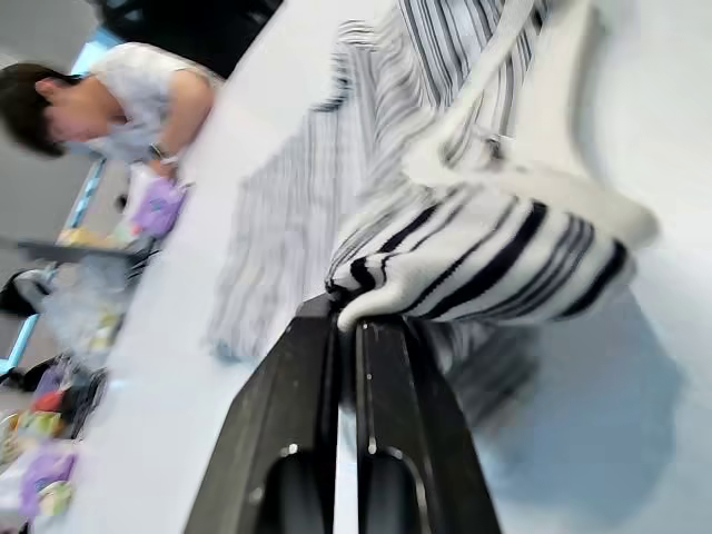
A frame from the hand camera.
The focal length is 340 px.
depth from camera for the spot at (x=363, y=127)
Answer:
26.7 centimetres
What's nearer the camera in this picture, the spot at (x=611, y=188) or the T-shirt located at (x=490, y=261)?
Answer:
The T-shirt located at (x=490, y=261)
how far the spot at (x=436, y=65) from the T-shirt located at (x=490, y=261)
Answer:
21.3 centimetres
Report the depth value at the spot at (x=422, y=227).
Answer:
8.1 centimetres
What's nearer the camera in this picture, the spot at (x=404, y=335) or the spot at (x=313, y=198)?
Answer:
The spot at (x=404, y=335)
